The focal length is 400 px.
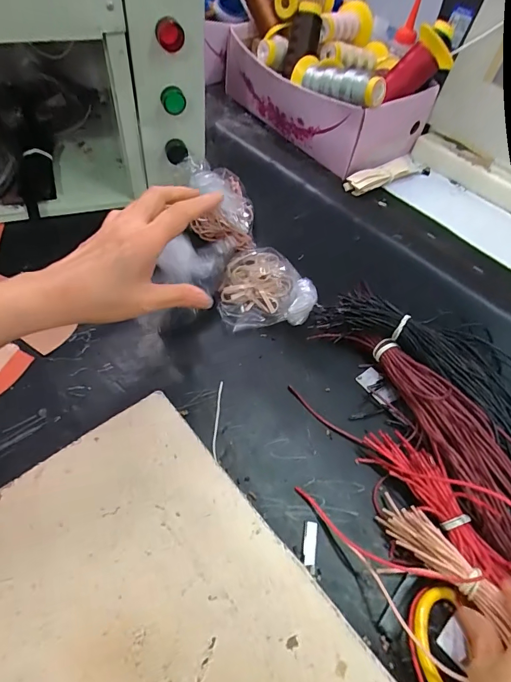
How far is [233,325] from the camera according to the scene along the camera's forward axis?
1.564 feet

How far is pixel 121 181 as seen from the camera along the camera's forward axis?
65.3cm

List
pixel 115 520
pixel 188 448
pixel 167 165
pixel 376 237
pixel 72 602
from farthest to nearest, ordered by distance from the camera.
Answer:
1. pixel 167 165
2. pixel 376 237
3. pixel 188 448
4. pixel 115 520
5. pixel 72 602

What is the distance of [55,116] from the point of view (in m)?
0.68

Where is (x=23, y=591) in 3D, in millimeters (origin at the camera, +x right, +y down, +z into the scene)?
(-169, 182, 291)

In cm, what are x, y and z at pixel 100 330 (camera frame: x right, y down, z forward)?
(-17.9, -1.2, 46.3)

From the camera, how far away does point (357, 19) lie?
0.65m

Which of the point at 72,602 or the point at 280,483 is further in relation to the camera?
the point at 280,483

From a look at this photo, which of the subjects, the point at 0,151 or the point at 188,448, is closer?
the point at 188,448

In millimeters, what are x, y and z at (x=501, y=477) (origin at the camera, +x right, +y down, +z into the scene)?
(222, 122, 360)

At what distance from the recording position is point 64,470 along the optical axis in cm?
34.5

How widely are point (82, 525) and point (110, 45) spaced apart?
0.48 metres

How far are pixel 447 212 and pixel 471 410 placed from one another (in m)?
0.31

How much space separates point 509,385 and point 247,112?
0.56 metres

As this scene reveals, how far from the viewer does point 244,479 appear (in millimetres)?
381

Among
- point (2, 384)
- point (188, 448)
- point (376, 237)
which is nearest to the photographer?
point (188, 448)

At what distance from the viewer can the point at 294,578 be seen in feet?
1.02

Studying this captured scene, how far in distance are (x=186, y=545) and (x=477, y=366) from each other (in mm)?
332

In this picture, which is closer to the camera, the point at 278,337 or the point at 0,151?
the point at 278,337

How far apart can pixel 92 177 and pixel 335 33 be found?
16.80 inches

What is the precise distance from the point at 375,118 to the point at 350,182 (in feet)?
0.26

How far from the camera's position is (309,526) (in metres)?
0.36

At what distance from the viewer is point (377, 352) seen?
17.92 inches
